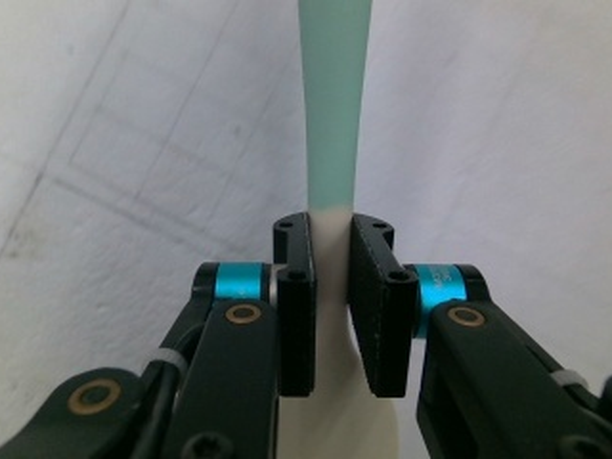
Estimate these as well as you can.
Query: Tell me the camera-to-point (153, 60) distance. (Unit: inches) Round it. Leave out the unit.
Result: 5
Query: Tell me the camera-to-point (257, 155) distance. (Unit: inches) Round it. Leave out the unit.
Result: 5
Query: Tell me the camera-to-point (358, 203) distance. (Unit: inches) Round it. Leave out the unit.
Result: 5
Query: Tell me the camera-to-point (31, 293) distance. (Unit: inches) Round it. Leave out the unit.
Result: 5
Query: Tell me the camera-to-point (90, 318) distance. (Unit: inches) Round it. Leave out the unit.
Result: 5
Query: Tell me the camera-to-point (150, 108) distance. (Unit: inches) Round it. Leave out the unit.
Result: 5
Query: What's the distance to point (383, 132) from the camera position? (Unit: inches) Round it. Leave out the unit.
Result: 5
